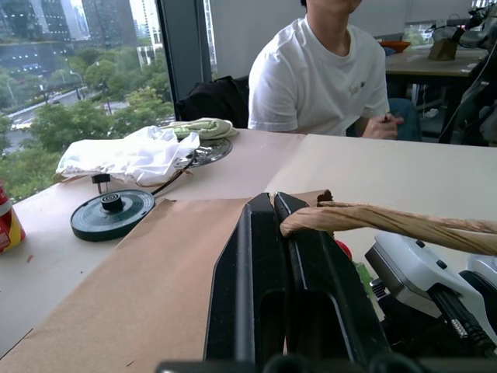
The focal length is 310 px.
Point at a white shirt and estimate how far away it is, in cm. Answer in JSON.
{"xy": [318, 78], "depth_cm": 82.2}
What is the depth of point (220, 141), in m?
0.686
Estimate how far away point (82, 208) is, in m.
0.421
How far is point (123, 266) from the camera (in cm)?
29.1
